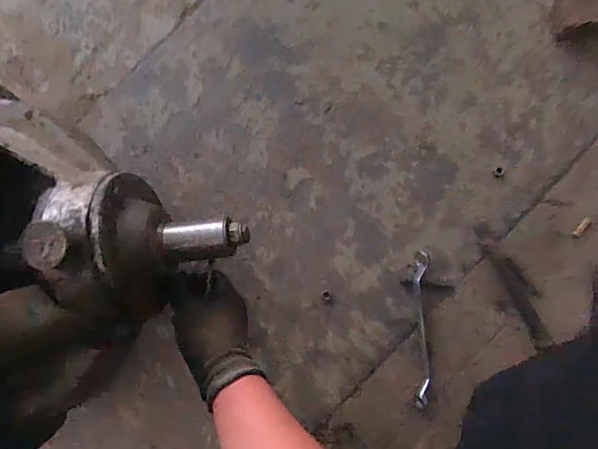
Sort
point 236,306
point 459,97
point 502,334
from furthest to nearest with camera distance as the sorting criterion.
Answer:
point 459,97 → point 502,334 → point 236,306

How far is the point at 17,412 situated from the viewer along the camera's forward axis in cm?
34.5

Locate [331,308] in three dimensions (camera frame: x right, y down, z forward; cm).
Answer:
(5.5, 14.2, 66.4)

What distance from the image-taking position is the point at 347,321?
2.160ft

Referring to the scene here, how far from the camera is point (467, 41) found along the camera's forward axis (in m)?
0.714

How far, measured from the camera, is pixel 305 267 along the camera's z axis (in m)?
0.685

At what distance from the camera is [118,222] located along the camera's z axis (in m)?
0.423

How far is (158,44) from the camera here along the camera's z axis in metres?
0.774

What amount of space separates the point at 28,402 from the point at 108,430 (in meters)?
0.376

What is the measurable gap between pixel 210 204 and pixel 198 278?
0.244 m

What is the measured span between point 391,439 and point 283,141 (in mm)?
525

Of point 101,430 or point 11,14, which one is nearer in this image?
point 101,430

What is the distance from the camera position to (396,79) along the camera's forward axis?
71.9 cm

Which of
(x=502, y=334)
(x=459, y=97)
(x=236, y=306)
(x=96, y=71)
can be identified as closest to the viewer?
(x=236, y=306)

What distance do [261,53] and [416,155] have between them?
0.317 meters

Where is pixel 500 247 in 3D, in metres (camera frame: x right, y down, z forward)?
(0.332, 0.037, 0.632)

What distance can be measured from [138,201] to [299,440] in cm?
28.7

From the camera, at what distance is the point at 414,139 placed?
69.4 centimetres

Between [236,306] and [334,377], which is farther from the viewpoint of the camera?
[334,377]

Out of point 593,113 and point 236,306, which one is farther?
point 593,113

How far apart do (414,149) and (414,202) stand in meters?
0.091

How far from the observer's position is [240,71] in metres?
0.742

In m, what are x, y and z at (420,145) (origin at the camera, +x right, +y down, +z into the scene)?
(0.210, -0.133, 0.690)
